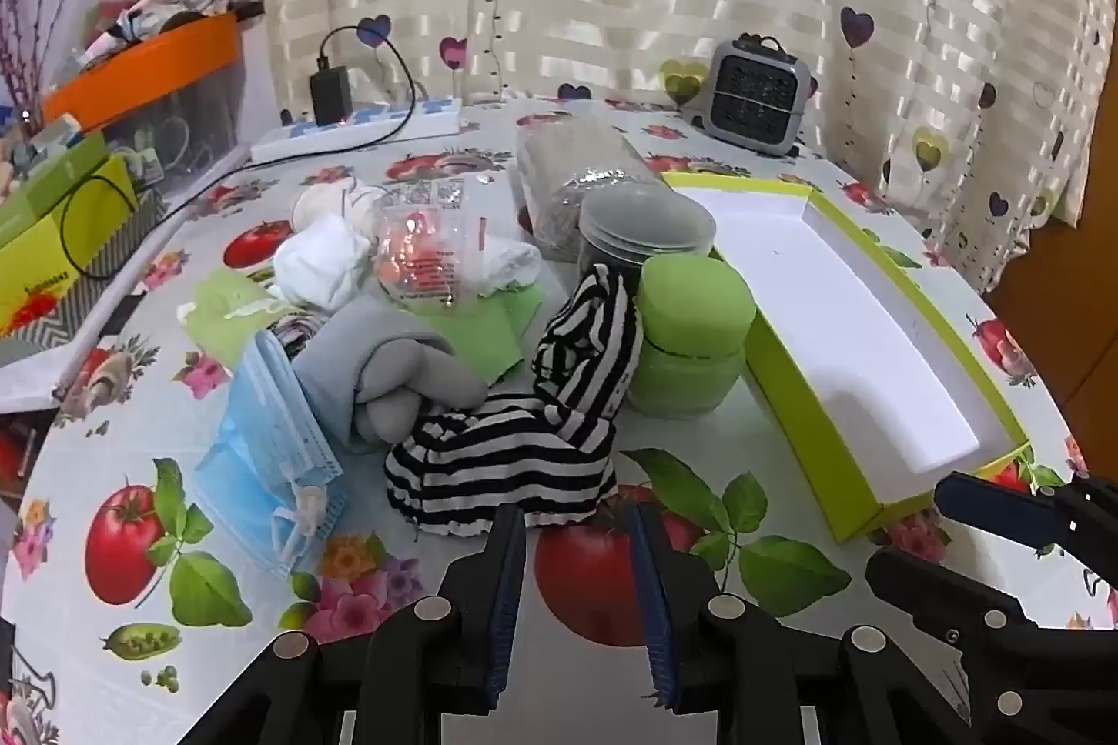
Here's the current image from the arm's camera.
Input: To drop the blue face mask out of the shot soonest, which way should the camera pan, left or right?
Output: right
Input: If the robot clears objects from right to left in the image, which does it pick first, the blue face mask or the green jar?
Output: the green jar
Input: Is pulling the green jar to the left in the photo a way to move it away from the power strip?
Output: no
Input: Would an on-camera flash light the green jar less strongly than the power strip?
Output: no
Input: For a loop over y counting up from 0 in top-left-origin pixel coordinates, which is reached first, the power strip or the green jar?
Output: the power strip
